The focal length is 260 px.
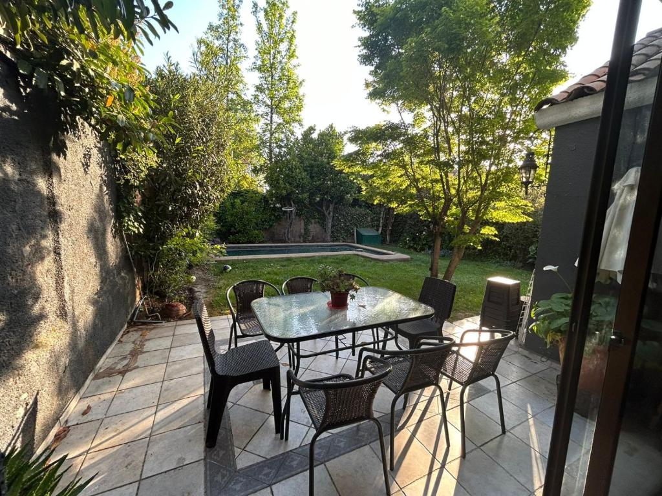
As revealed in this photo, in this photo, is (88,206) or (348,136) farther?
(348,136)

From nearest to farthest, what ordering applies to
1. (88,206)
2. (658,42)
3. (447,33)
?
(658,42), (88,206), (447,33)

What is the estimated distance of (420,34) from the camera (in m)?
3.93

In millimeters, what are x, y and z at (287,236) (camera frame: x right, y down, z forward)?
(-1957, -536, 11836)

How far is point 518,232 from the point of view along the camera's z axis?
28.9ft

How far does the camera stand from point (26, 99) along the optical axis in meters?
1.72

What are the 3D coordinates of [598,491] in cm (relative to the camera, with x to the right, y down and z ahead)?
(116, 106, 115)

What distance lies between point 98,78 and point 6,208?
1.02 meters

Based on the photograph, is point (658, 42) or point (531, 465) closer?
point (658, 42)

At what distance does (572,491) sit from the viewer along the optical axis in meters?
1.23

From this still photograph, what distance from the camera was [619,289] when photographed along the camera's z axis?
1.09 metres

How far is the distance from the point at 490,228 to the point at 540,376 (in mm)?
2587

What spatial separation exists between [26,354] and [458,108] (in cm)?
536

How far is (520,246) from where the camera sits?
8844 millimetres

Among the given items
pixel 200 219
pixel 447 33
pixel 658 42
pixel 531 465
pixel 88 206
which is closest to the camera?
pixel 658 42

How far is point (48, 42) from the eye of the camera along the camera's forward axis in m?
1.61

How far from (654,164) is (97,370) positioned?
4121 millimetres

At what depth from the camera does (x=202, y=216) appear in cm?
432

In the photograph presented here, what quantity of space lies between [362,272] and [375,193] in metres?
2.38

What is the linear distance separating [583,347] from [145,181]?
4.65 meters

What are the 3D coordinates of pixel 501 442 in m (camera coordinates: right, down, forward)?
(1.24, 1.42, 1.92)

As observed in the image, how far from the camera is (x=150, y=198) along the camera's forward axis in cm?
379

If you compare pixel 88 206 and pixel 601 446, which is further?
pixel 88 206
